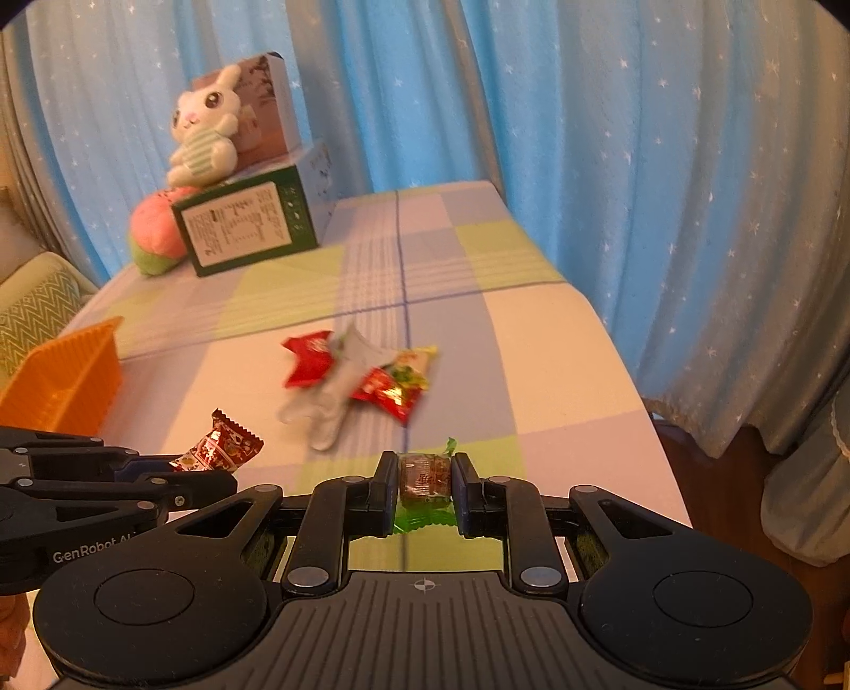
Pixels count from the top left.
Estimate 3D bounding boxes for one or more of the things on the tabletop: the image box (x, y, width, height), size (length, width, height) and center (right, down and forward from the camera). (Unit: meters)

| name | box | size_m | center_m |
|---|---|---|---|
| red candy wrapper | [352, 348, 84, 76] | [0.065, 0.039, 0.018] | [-0.018, 0.024, 0.301] |

